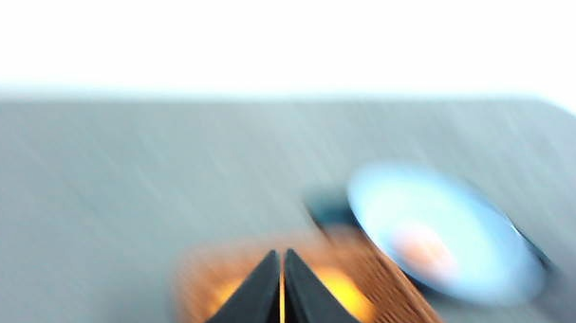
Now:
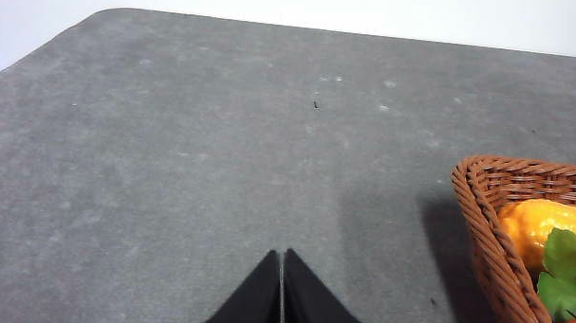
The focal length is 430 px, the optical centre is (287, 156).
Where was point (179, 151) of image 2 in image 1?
out of view
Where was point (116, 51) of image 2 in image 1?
out of view
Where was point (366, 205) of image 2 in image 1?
[124, 304]
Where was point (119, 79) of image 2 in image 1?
out of view
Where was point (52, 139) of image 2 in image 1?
out of view
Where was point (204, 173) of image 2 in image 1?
out of view
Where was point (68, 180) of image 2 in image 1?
out of view
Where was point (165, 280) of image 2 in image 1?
out of view
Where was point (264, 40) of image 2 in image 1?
[23, 112]
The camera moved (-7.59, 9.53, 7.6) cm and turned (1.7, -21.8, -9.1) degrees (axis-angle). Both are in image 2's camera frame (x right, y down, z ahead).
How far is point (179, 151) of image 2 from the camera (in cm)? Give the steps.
Match in image 1: out of view, so can't triangulate
Depth ~ 38.5 cm
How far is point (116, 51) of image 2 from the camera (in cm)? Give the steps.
Match in image 1: out of view, so can't triangulate
Depth ~ 56.7 cm
